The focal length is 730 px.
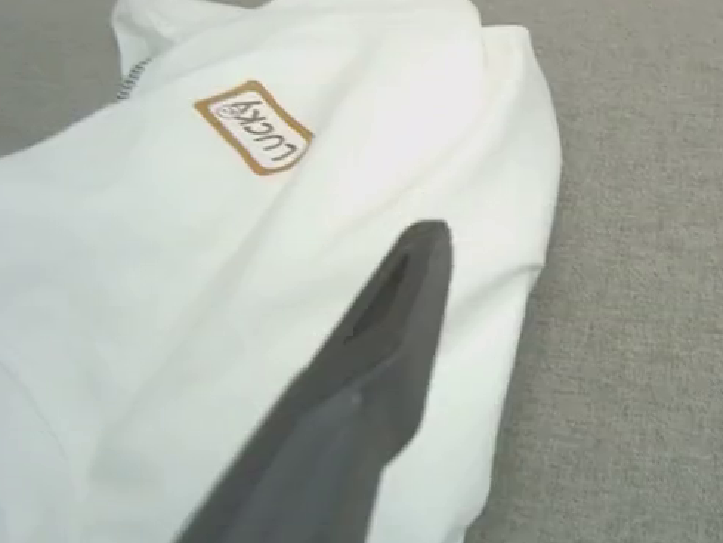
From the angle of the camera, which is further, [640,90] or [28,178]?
[640,90]

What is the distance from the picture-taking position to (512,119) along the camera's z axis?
0.222 m

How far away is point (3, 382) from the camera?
0.194 meters

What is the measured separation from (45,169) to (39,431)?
6.9cm

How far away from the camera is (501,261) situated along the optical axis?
0.650 ft

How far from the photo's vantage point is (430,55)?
0.774 ft

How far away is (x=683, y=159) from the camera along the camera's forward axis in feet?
0.793

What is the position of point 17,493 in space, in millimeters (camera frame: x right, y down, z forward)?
(-70, 46, 183)

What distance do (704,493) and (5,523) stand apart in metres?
0.155

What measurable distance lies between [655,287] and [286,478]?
0.545 ft

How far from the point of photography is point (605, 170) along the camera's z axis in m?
0.248

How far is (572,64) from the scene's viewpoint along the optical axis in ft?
0.973

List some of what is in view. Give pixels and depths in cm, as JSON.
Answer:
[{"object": "garment", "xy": [123, 286], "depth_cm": 20.1}]

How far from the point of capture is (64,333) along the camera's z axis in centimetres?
19.8

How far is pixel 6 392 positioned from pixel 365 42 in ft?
0.457

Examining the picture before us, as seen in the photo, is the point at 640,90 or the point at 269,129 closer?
the point at 269,129

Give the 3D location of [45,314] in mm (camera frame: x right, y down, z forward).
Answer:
(-72, 9, 200)
